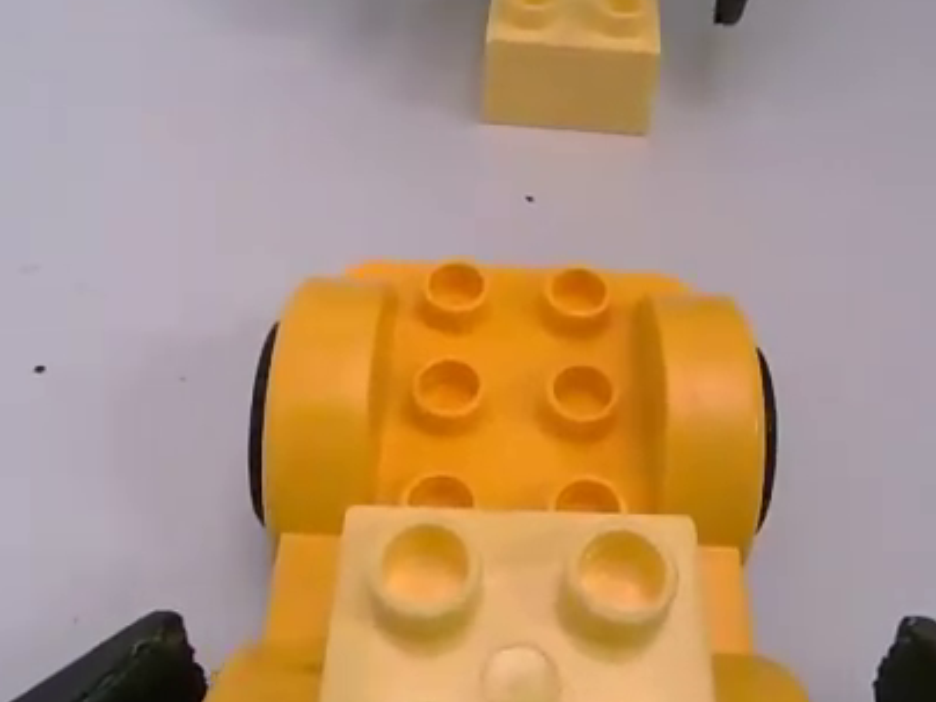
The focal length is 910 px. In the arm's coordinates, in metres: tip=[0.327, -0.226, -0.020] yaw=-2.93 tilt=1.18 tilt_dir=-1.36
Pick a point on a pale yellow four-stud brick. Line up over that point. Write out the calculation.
Pale yellow four-stud brick: pixel (517, 689)
Spot straight below the gripper: (536, 666)
Offset right in the image ≈ -0.002 m
Offset up in the image ≈ -0.010 m
Image right, in the arm's axes = (cos(yaw), sin(yaw)) = (cos(-2.93), sin(-2.93)) = (-0.978, -0.210)
Image up, in the arm's axes = (-sin(yaw), cos(yaw)) = (0.210, -0.978)
Move = offset right * image right + offset up * image up = -0.002 * (-0.978, -0.210) + (-0.010) * (0.210, -0.978) = (0.000, 0.010) m
Goal = tip + move = (0.327, -0.226) + (0.000, 0.010) = (0.327, -0.216) m
Distance to move = sqrt(0.000^2 + 0.010^2) = 0.010 m
Lined up before the move (within 0.02 m)? 0.010 < 0.02, so yes
